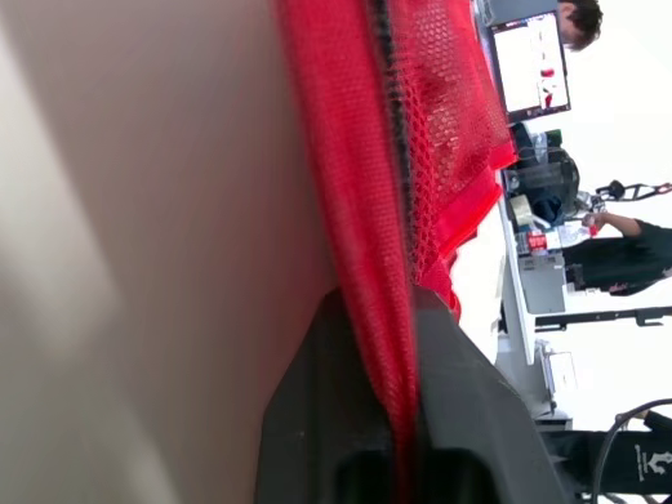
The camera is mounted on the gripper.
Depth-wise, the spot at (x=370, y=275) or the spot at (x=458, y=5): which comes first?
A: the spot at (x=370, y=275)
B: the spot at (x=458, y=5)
A
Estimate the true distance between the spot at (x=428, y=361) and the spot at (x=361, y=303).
11 mm
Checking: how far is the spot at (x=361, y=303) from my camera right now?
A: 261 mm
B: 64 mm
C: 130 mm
B
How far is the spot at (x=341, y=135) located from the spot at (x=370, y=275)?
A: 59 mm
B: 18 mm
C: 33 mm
B
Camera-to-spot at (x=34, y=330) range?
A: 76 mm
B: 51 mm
A
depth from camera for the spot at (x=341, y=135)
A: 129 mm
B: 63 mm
B
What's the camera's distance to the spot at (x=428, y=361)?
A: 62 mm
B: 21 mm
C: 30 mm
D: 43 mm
A
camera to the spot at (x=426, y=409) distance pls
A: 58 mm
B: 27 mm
A
